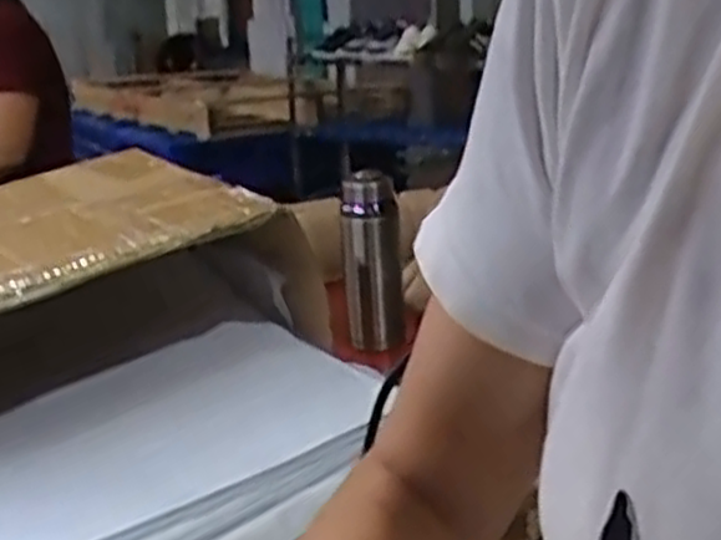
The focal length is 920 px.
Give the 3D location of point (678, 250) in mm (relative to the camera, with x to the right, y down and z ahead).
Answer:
(78, -5, 227)

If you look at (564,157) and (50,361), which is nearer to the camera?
(564,157)

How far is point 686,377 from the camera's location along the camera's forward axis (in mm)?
232

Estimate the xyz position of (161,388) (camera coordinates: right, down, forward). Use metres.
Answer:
(-0.184, 0.110, 0.860)

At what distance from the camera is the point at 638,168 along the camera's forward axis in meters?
0.23

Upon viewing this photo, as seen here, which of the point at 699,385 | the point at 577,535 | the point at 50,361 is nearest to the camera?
the point at 699,385

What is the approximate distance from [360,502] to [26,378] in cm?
53.6

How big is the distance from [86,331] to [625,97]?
25.00 inches

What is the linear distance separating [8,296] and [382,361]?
1.888 feet

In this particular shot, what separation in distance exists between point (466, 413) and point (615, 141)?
13.1 cm

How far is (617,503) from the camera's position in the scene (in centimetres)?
25.3

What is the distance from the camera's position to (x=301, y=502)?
2.392 feet

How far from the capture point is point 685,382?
232 mm

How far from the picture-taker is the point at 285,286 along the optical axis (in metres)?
0.91

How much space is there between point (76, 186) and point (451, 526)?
0.66 metres

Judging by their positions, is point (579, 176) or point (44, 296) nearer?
point (579, 176)

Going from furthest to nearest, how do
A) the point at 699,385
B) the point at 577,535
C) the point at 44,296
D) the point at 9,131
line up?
the point at 9,131, the point at 44,296, the point at 577,535, the point at 699,385

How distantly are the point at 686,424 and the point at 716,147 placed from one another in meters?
0.07

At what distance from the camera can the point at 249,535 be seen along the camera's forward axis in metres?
0.69

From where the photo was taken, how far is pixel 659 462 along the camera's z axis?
24.1 cm

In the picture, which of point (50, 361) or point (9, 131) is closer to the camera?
point (50, 361)

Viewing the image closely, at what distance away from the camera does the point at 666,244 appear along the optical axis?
22.8 centimetres

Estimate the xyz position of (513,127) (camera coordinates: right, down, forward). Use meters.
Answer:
(0.046, -0.043, 0.276)
